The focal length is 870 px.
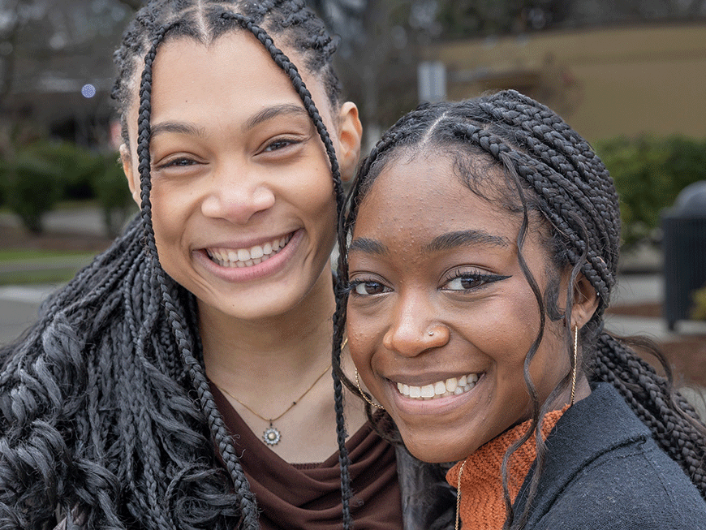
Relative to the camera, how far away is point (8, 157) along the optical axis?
26.7m

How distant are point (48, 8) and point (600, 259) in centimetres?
1708

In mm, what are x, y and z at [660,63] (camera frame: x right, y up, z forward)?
(7297, 4768, 20433)

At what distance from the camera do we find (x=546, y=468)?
1583 millimetres

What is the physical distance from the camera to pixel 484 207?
1.59 metres

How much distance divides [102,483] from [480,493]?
2.57ft

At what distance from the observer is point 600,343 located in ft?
6.45

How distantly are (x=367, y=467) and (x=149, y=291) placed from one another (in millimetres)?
665

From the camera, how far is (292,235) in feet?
6.31

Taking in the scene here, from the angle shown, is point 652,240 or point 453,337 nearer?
point 453,337

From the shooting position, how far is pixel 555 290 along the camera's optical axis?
161 cm

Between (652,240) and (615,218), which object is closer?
(615,218)

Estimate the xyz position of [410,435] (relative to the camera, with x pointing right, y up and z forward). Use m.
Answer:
(0.11, -0.34, 1.71)

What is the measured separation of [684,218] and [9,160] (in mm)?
21753

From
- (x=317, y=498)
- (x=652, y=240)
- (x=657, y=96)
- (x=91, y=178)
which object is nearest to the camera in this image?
(x=317, y=498)

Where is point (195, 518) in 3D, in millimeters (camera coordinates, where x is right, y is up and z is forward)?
(-328, -529, 1817)

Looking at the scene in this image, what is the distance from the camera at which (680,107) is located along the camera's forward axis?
807 inches

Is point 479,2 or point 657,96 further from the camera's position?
point 479,2

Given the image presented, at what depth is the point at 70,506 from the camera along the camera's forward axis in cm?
184

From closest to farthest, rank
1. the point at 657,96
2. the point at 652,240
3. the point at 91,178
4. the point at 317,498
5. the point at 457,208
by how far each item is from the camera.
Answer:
the point at 457,208 < the point at 317,498 < the point at 652,240 < the point at 657,96 < the point at 91,178

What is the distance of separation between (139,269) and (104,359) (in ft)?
0.85

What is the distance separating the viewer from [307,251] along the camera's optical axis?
1.94m

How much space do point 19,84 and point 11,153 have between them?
8.13m
